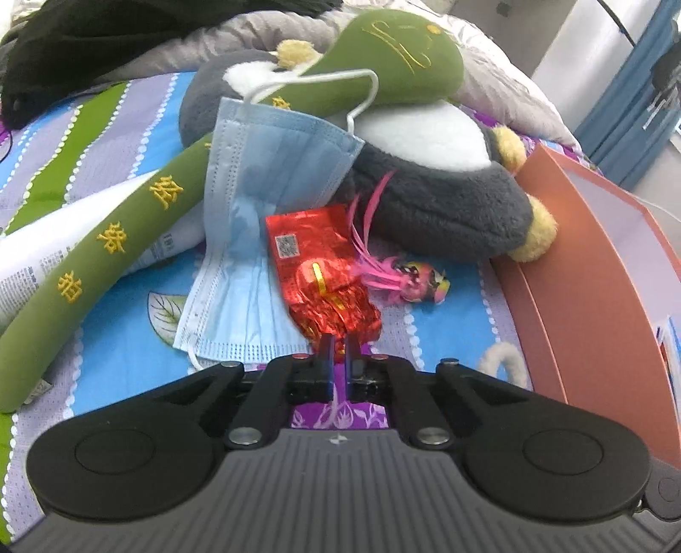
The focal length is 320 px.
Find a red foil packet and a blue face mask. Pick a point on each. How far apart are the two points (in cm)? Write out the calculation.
Red foil packet: at (313, 252), depth ≈ 20.3 cm
Blue face mask: at (275, 160), depth ≈ 16.6 cm
Difference across the image ≈ 5.3 cm
Depth difference = 20.3 − 16.6 = 3.7 cm
Straight-line distance = √(difference across the image² + depth difference²) = √(5.3² + 3.7²) = 6.5 cm
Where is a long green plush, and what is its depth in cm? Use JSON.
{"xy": [415, 60], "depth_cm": 18.2}
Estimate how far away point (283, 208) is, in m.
0.20
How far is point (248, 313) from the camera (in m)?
0.19
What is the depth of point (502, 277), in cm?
27.4
